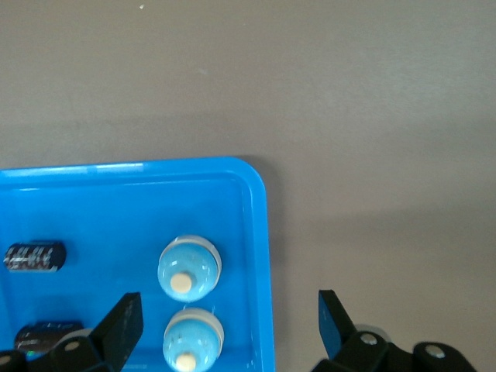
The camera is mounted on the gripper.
narrower than 0.52 inches, the capacitor?
A. No
B. Yes
=> A. No
Camera-to-capacitor range?
A. 2.9 inches
B. 11.7 inches
C. 5.8 inches
=> B. 11.7 inches
